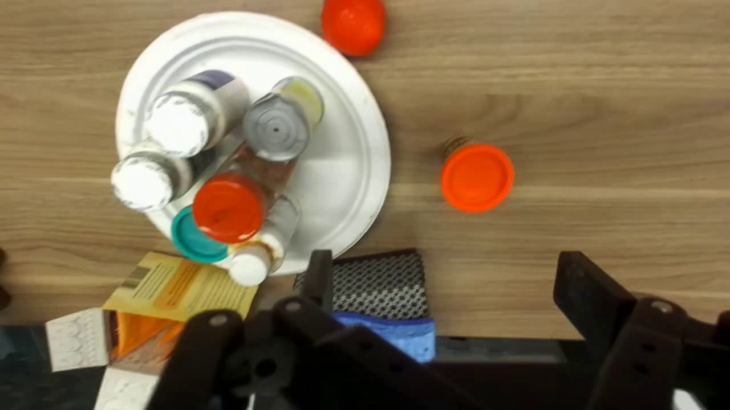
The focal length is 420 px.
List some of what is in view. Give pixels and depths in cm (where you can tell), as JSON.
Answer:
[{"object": "green-lidded jar", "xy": [194, 236]}, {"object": "white plate", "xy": [348, 171], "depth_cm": 35.5}, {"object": "orange lid", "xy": [478, 178], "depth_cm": 30.2}]

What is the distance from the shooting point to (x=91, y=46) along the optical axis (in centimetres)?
31.9

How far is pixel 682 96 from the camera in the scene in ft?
1.058

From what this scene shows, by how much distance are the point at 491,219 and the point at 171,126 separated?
0.877 ft

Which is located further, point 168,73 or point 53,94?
point 53,94

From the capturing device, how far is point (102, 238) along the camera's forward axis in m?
0.396

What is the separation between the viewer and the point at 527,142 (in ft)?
1.123

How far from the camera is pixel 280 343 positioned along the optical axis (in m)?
0.110

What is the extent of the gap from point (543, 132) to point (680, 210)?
147 mm

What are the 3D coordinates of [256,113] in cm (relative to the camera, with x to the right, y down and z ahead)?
(-7.2, -6.2, 27.3)

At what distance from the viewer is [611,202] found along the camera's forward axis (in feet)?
1.193

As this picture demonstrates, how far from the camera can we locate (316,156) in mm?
352

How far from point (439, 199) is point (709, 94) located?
219 mm

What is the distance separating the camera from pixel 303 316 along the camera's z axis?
0.110 m

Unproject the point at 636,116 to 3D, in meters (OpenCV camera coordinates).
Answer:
(0.212, -0.072, 0.330)

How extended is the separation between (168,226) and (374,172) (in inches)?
7.33

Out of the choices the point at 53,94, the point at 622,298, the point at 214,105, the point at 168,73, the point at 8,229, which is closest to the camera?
the point at 622,298
